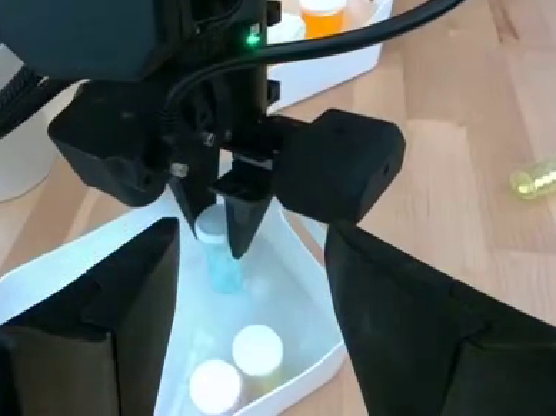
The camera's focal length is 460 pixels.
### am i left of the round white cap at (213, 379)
Nope

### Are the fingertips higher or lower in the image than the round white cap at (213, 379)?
Higher

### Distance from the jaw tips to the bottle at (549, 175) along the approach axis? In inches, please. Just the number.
8.8

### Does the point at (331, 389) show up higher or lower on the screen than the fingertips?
Lower

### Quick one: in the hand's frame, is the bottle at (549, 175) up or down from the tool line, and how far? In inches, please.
2.8 down

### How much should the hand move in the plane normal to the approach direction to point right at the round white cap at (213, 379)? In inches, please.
0.4 left / 5.2 down

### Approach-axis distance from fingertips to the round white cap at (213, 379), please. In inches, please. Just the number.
3.6

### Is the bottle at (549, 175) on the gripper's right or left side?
right

